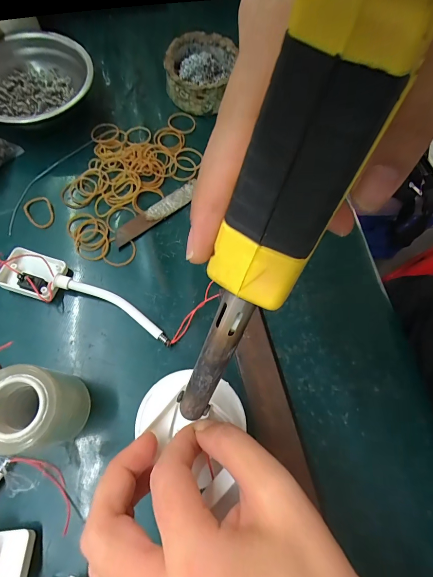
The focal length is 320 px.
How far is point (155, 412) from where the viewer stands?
7.29 inches

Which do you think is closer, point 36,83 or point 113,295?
point 113,295

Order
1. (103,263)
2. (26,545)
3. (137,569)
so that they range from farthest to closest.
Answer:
(103,263) > (26,545) > (137,569)

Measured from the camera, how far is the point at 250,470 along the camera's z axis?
0.462 feet

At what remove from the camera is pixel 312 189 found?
0.076 meters

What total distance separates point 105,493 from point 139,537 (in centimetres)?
2.4

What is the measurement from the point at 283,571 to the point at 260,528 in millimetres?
14

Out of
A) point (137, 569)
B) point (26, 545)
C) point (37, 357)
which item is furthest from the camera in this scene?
point (37, 357)

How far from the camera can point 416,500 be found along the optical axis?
241mm

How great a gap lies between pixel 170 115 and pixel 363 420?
37.3 centimetres

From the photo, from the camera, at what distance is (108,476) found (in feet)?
0.489

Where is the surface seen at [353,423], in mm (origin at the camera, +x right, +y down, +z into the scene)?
(111, 109, 258)

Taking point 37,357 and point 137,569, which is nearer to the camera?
point 137,569

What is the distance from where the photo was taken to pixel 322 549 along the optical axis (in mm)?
125

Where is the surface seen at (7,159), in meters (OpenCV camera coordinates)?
(-0.220, -0.136, 0.337)

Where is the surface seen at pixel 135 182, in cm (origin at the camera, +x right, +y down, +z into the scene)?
(-8.4, -10.9, 32.9)

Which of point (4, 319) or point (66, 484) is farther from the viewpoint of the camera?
point (4, 319)

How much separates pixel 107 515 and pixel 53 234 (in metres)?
0.250

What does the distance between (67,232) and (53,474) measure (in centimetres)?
20.4

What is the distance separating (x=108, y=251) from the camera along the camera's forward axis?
30.4 centimetres

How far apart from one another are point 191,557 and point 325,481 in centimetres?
16.7

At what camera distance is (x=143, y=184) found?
1.087 ft

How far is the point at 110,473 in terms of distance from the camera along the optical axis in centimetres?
15.0
